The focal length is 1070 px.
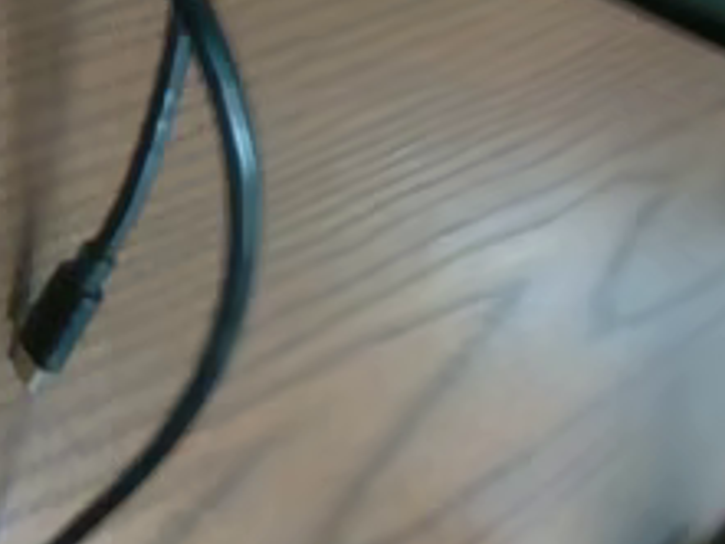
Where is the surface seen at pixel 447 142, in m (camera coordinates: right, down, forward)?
(0.021, -0.034, 0.281)

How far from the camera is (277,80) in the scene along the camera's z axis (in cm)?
22.8

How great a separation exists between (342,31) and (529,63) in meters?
0.080

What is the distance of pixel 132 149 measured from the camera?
20.2 centimetres

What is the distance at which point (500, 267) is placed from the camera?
0.316 meters

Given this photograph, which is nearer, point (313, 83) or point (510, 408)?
point (313, 83)

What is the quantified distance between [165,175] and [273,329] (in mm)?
52

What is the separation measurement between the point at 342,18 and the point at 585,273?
0.493 feet

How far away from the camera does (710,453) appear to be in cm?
48.5

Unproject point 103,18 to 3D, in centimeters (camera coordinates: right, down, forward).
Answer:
(-4.8, -4.7, 19.1)

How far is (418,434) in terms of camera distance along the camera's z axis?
30.4cm

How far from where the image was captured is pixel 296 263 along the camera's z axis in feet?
0.811

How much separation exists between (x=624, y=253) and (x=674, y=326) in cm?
6.0

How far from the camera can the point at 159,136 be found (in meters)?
0.203

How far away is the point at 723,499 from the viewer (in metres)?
0.511

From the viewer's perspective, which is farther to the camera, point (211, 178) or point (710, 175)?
point (710, 175)

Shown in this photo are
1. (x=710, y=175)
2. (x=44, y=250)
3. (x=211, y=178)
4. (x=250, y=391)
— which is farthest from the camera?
(x=710, y=175)

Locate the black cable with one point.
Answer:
(241, 194)
